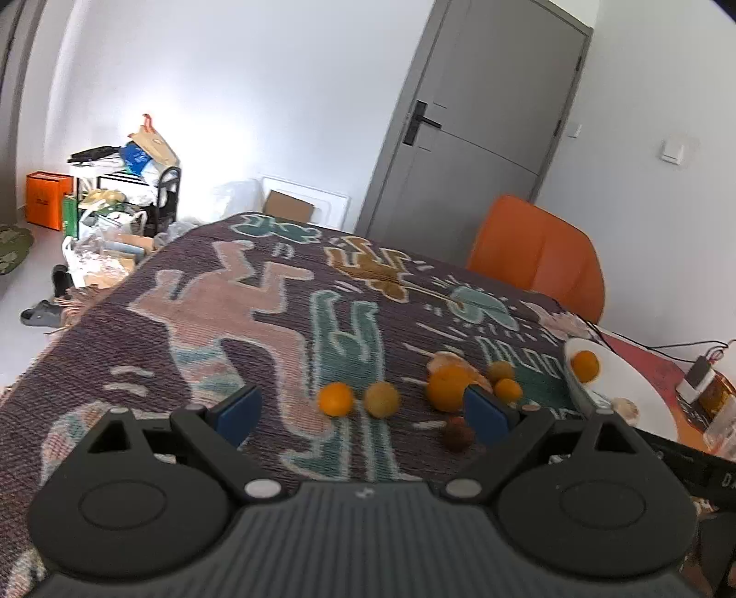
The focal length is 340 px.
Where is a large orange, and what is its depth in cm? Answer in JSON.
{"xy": [445, 387], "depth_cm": 25.9}
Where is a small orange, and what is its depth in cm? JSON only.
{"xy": [336, 397], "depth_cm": 22.6}
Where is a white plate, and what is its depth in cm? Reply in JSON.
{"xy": [619, 378], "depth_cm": 38.5}
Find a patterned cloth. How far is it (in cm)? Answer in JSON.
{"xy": [290, 308], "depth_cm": 32.4}
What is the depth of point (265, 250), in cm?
41.6
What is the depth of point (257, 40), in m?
1.253
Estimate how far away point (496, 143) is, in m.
1.552
